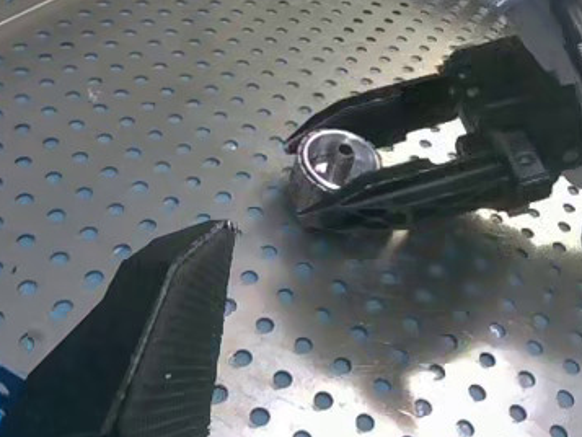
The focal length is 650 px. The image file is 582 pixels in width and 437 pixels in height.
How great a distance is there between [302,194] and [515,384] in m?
0.105

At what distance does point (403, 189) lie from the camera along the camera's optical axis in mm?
231

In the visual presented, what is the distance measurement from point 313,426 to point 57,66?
0.202 m

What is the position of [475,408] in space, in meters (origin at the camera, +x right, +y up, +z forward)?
(0.061, -0.063, 0.208)

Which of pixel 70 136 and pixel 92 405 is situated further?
pixel 70 136

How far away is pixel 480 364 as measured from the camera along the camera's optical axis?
220 millimetres

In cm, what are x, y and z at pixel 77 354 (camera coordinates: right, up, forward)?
(-2.3, -1.5, 7.1)

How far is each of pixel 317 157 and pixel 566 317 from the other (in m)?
0.116

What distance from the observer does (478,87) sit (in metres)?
0.235

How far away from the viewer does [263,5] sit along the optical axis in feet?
1.201

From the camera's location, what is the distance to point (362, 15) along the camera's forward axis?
0.381m

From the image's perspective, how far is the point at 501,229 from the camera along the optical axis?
269mm

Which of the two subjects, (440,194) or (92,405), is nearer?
(92,405)

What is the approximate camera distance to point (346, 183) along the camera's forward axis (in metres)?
0.251

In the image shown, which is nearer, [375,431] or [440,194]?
[375,431]

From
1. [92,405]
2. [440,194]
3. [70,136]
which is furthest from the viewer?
[70,136]

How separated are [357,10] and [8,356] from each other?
28.0 cm

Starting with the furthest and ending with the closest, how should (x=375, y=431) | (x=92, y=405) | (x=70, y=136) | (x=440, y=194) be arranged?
(x=70, y=136) > (x=440, y=194) > (x=375, y=431) > (x=92, y=405)

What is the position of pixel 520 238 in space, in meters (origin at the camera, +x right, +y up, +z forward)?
(0.099, -0.009, 0.266)

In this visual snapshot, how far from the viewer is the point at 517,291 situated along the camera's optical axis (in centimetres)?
24.5

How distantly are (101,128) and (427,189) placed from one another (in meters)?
0.140

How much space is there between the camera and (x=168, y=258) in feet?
0.280

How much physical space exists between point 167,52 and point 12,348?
17.2cm
